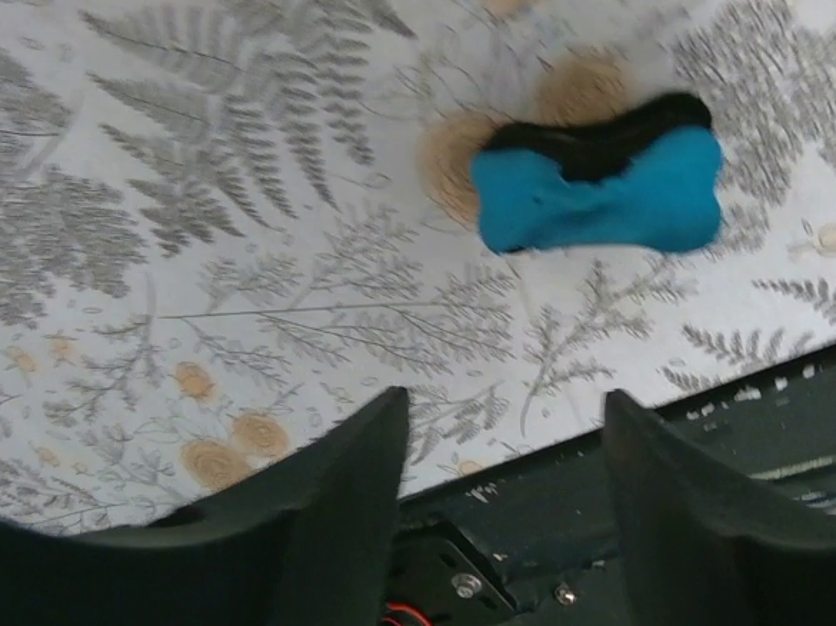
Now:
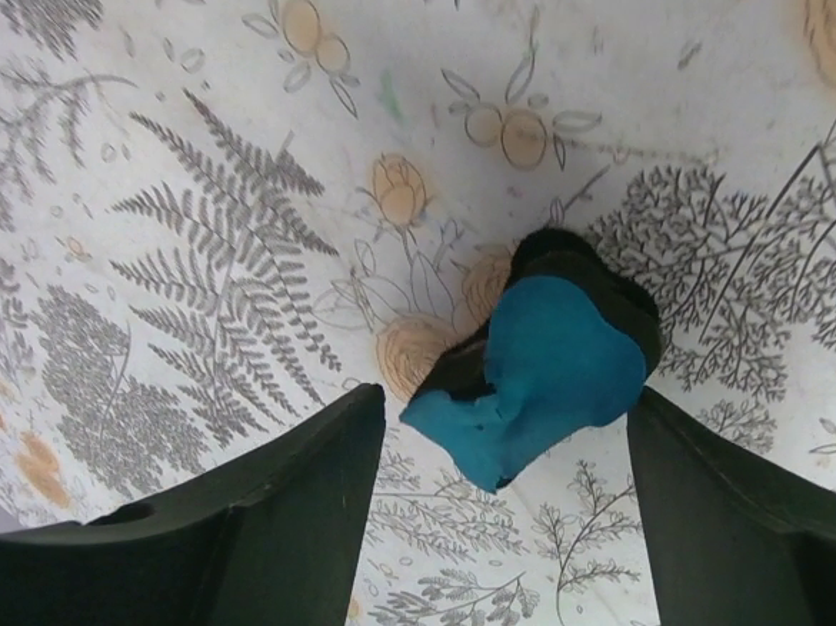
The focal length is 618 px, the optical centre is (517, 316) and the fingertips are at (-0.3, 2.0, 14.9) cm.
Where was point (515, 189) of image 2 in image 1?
out of view
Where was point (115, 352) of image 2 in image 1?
[39, 131]
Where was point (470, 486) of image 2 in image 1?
[476, 292]
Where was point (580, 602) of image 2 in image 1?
[549, 406]
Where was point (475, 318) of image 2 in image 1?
[543, 115]
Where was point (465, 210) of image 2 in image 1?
[569, 10]
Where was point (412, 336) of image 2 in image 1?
[469, 131]
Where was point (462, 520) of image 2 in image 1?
[453, 329]
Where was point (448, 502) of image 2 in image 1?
[444, 310]
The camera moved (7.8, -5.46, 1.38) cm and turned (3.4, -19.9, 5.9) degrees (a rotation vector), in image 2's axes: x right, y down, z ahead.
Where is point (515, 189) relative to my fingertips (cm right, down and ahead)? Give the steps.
Match in image 1: out of view, so can't triangulate
Depth by eye ≈ 14.1 cm
Right of the camera = (x - centre x) · depth / focal length = (515 - 517) · 14.1 / 618 = 0.0 cm
Down from the camera = (y - centre y) · depth / focal length = (189 - 316) · 14.1 / 618 = -2.9 cm
Offset = (right, down, depth) - fingertips = (0.0, -2.9, 14.1) - (-0.3, 2.0, 14.9) = (0.3, -4.9, -0.8) cm
Is that point where the fingertips would close? no
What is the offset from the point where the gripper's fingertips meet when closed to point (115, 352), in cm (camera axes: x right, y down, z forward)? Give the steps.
Match in image 1: (39, 131)
Lens distortion: small
Corrected for the turn = (39, 131) rotated by (-3.4, 19.9, -5.9) degrees = (311, 229)
Parallax in x = 311 - 115 = 196 px
Pixels from centre = 311 - 517 = -206 px
Depth = (focal length · move right - pixels from centre · move ahead) / parallax = (618 · 7.8 - (-206) · 1.38) / 196 = (4820.4 - (-284.28)) / 196 = 5104.68 / 196 = 26.0 cm
Right of the camera ≈ -17.1 cm
Down from the camera ≈ 1.5 cm
Offset = (right, down, depth) - fingertips = (-17.1, 1.5, 26.0) - (-0.3, 2.0, 14.9) = (-16.8, -0.5, 11.1) cm
Is that point where the fingertips would close? no
